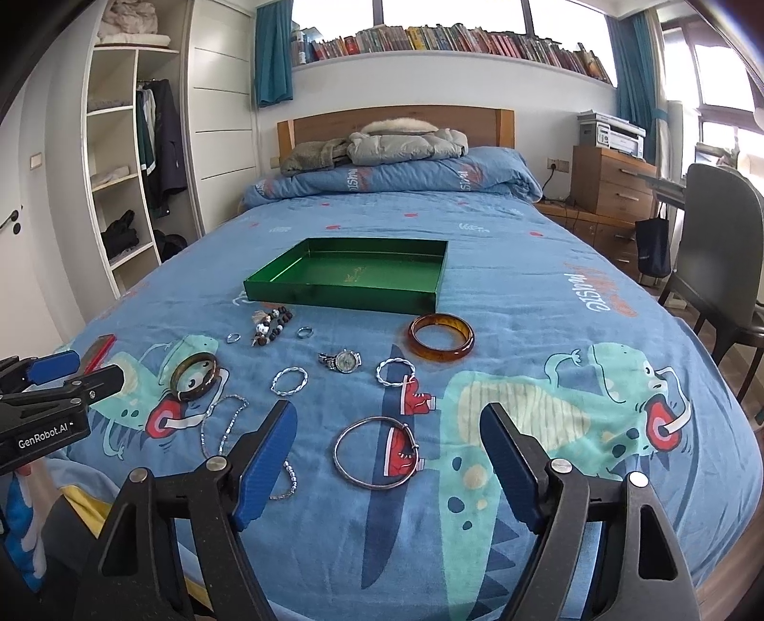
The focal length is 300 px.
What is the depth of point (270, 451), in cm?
8.2
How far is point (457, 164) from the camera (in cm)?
125.8
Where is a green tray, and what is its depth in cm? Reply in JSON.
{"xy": [383, 274], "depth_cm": 48.2}
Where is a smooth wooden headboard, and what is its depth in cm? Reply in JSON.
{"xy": [486, 126], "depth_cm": 144.9}
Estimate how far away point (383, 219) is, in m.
0.82
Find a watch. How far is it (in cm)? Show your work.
Position in the image: (346, 361)
Edge pixels: (324, 365), (360, 358)
Span in the image = sqrt((360 - 324)^2 + (365 - 358)^2) = 37 px
Physical span: about 3.9 cm
Distance from the camera = focal length * physical span / span in the image = 300 * 3.9 / 37 = 31.6 cm
